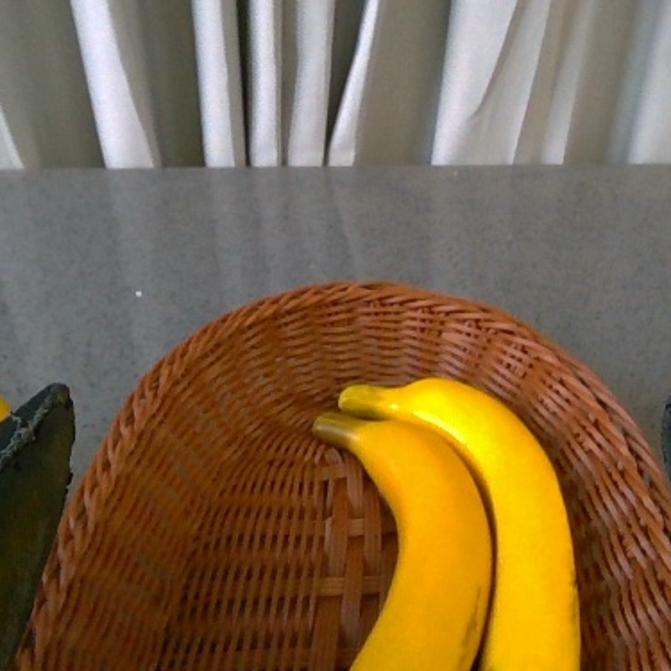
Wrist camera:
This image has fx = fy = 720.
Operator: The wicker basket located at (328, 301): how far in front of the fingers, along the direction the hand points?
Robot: 25.4 cm from the fingertips.
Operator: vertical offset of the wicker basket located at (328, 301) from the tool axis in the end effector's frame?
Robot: Go 15.4 cm down.
